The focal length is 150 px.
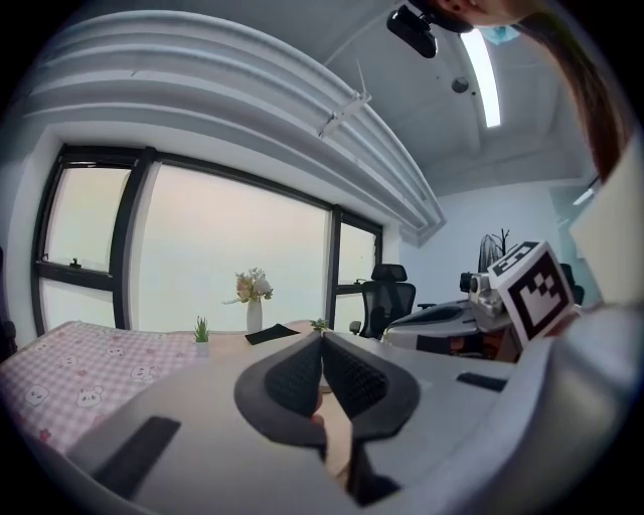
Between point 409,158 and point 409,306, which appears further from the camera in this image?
point 409,306

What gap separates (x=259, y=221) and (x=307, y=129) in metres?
0.775

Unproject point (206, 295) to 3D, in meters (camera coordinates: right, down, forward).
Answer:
(-0.801, 0.269, 0.898)

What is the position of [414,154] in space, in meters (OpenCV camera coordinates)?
(1.734, -1.925, 2.264)

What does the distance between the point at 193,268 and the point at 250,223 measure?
0.524m

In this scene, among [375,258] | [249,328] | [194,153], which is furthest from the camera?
[375,258]

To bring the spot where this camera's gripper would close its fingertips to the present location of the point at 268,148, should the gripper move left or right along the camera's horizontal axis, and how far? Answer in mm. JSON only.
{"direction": "left", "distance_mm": 357}

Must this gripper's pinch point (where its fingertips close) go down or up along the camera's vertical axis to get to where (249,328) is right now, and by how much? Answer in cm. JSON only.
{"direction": "down", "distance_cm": 28.2}

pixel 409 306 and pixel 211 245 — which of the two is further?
pixel 409 306

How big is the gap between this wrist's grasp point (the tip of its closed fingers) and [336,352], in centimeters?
2.3

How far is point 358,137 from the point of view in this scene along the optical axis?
2.935 feet

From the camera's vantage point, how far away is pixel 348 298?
5.658 ft

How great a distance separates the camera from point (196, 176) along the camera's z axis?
0.845 m

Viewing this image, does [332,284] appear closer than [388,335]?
No

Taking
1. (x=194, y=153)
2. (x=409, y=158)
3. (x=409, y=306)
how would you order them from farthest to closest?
(x=409, y=306)
(x=409, y=158)
(x=194, y=153)

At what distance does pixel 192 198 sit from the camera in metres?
0.841

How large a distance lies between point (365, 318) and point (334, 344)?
144.0 centimetres

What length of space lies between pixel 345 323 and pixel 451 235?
2.306 meters

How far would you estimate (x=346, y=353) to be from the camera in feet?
0.262

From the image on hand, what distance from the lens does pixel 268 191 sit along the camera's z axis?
47.05 inches

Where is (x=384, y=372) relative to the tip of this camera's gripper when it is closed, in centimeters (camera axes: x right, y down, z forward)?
(2.0, -0.2, -5.5)

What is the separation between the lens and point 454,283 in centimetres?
203.1

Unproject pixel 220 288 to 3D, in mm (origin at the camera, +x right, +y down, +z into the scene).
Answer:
(-721, 225, 963)

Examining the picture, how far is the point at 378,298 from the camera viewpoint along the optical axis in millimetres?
1385

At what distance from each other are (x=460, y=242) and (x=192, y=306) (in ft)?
11.341

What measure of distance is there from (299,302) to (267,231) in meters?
0.689

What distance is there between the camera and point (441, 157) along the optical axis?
7.006ft
